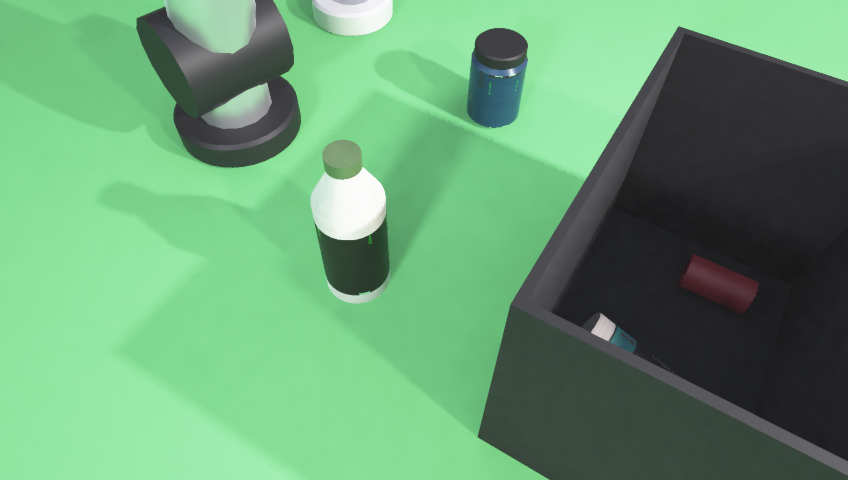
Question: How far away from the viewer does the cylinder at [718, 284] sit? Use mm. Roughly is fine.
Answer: 568 mm

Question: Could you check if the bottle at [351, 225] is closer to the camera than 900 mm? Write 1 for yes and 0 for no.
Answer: 1

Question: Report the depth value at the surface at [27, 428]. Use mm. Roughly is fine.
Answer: 514 mm

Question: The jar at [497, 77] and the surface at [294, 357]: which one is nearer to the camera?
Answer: the surface at [294, 357]

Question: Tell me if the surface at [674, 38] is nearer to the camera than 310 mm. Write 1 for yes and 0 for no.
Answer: 0

